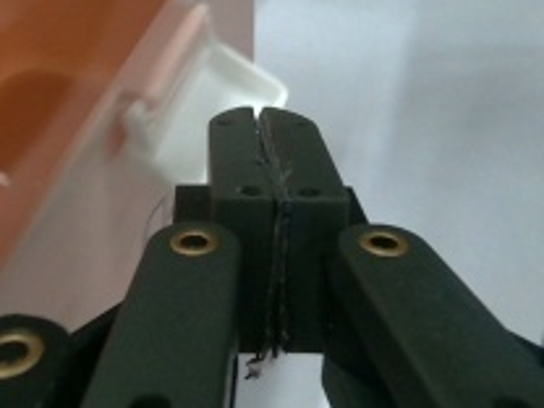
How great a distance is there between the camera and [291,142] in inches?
3.94

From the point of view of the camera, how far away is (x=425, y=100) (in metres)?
0.30

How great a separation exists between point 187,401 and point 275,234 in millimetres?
35

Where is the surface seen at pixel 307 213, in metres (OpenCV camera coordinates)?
(0.005, 0.001, 0.083)

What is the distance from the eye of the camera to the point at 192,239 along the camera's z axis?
76 mm

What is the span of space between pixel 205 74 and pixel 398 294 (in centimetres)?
9.7

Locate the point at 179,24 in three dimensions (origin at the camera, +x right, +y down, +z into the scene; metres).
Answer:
(-0.024, -0.046, 0.141)

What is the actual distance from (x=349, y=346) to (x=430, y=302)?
16 millimetres

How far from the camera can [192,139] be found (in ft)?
0.47

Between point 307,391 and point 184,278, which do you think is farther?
point 307,391

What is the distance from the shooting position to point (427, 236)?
252 millimetres

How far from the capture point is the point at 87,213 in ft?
0.43

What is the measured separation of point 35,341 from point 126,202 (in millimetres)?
80

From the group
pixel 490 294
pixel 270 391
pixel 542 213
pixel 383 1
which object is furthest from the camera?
pixel 383 1

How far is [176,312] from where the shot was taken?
0.205ft

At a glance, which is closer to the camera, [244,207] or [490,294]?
[244,207]

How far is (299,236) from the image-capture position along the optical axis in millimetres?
84

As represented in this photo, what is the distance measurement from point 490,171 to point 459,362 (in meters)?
0.23

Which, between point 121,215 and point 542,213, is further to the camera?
point 542,213

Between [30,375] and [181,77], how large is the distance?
97mm

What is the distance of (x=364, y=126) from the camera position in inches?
11.38

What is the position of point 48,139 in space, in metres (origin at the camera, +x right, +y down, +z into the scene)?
(-0.113, -0.032, 0.276)

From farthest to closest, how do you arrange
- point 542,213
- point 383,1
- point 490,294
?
point 383,1, point 542,213, point 490,294
